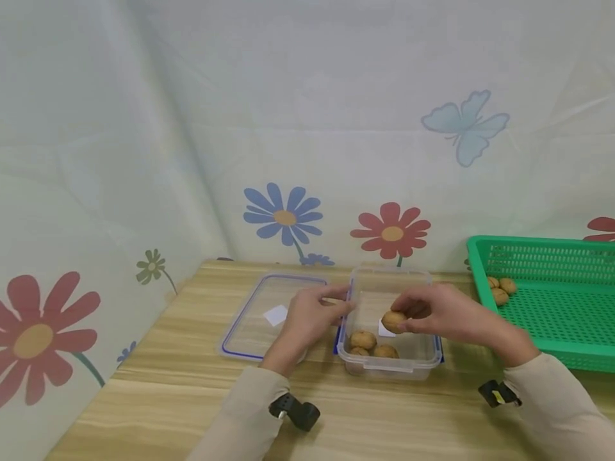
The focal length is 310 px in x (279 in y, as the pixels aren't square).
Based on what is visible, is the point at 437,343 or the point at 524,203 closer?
the point at 437,343

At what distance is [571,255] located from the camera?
0.523 metres

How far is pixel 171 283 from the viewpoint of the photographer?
0.647 metres

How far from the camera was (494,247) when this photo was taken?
557mm

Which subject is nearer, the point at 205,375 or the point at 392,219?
the point at 205,375

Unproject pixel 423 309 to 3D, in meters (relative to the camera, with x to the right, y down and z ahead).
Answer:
(0.170, 0.128, 0.443)

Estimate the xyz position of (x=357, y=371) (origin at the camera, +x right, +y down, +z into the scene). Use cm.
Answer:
(7.5, 23.4, 46.3)

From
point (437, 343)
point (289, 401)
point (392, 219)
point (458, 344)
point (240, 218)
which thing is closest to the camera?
point (289, 401)

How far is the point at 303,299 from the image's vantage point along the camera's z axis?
457 millimetres

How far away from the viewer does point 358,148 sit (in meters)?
0.485

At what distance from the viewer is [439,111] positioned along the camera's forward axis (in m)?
0.426

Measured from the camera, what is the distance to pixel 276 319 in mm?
567

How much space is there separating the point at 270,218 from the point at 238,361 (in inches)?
11.05

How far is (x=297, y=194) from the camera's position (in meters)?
0.564

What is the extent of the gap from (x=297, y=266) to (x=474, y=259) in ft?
1.194

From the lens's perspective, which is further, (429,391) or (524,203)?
(524,203)

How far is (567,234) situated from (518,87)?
0.325 m

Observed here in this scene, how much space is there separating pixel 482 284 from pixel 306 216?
332 mm

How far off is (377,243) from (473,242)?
7.12 inches

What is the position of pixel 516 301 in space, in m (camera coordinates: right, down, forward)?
(0.387, 0.146, 0.535)

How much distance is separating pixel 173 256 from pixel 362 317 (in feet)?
1.256

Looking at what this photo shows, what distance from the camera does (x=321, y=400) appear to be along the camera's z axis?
0.436m

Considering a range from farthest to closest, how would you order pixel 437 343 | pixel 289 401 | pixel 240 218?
pixel 240 218 → pixel 437 343 → pixel 289 401
